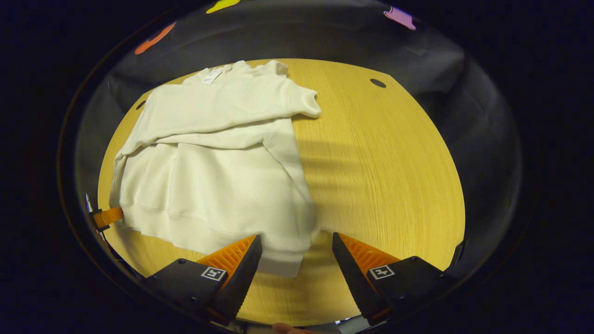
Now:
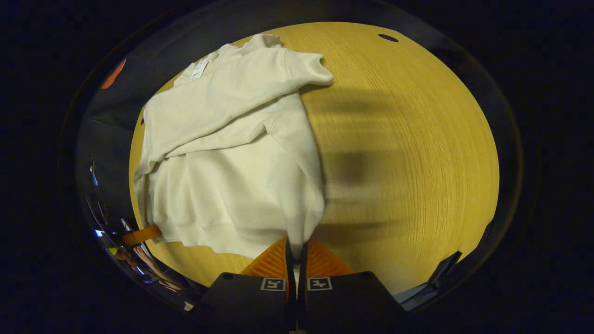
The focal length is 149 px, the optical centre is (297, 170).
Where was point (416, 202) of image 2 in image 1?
[377, 219]
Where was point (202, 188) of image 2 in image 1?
[184, 177]
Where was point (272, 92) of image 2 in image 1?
[272, 112]
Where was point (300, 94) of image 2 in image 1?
[292, 120]
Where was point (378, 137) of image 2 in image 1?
[347, 163]
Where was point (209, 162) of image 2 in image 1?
[199, 156]
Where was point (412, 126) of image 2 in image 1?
[376, 158]
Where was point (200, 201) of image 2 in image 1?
[178, 189]
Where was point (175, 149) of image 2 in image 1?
[170, 136]
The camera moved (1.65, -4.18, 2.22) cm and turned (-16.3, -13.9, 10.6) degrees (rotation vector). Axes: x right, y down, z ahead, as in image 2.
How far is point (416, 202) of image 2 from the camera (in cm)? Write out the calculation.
In image 1: (377, 219)
Lens distortion: too large to triangulate
Estimated depth ≈ 13.8 cm
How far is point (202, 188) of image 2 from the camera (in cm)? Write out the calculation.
In image 1: (184, 177)
Lens distortion: too large to triangulate
Estimated depth ≈ 16.6 cm
